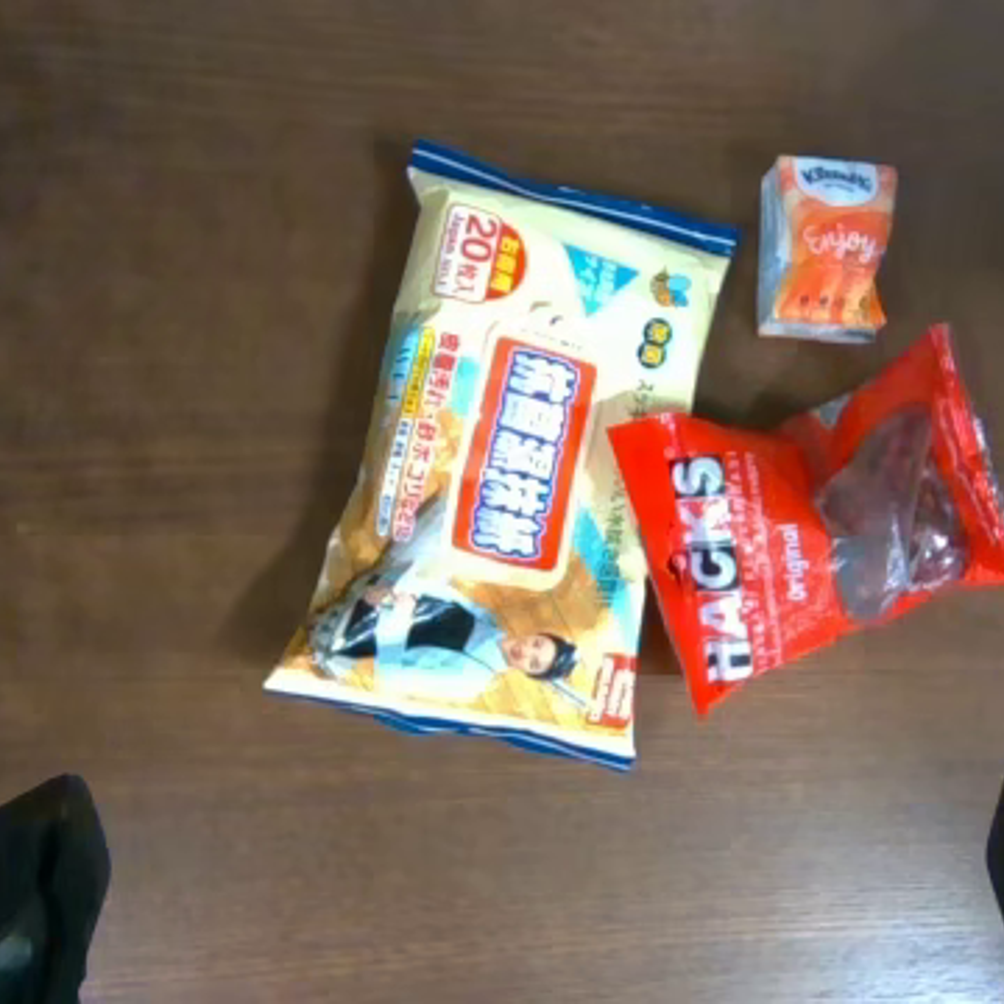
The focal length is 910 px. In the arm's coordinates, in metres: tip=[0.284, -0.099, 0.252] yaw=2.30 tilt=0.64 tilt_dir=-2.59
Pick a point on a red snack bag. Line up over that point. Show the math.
Red snack bag: at (815, 525)
Where the gripper would land: (464, 713)
Offset right in the image ≈ 0.131 m
Offset up in the image ≈ 0.070 m
Image right, in the arm's axes = (cos(yaw), sin(yaw)) = (cos(2.30), sin(2.30)) = (-0.666, 0.746)
Image up, in the arm's axes = (-sin(yaw), cos(yaw)) = (-0.746, -0.666)
Move = offset right · image right + offset up · image up = 0.131 · (-0.666, 0.746) + 0.070 · (-0.746, -0.666) = (-0.139, 0.051) m
Target = tip + move = (0.284, -0.099) + (-0.139, 0.051) = (0.145, -0.048) m
Distance to move = √((-0.139)² + 0.051²) = 0.148 m
Already lined up (within 0.02 m)? 0.148 ≥ 0.02, so no
